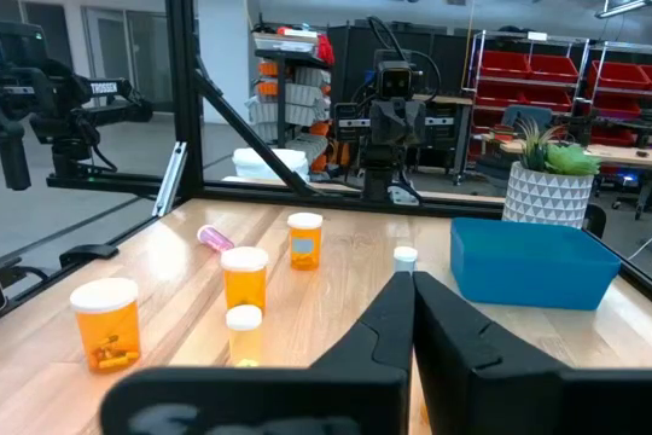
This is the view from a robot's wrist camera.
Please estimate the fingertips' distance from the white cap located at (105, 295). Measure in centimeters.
29.8

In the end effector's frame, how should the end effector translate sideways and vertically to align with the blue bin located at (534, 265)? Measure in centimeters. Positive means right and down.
(17.3, 14.8)

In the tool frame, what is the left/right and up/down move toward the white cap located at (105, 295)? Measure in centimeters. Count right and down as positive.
(-22.1, 10.8)

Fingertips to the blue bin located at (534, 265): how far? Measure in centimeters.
37.8

